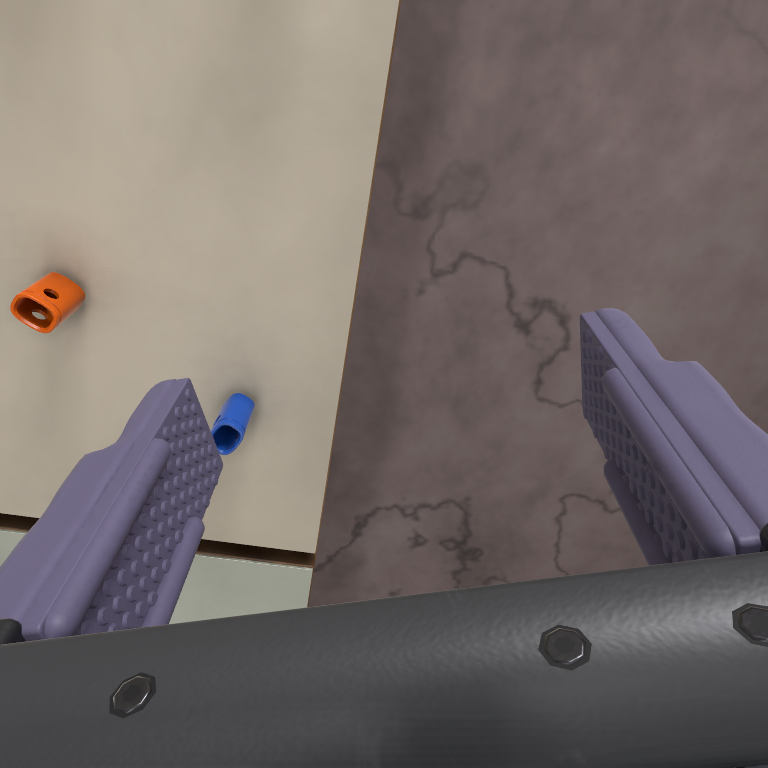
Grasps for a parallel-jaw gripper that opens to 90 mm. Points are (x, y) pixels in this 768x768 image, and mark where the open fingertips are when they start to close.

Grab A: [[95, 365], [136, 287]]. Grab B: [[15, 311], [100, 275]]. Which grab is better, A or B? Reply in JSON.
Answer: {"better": "B", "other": "misses"}

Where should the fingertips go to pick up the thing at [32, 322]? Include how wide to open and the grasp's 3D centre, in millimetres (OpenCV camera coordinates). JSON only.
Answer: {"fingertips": [[25, 252], [92, 332]], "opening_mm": 55, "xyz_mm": [-186, -52, 350]}

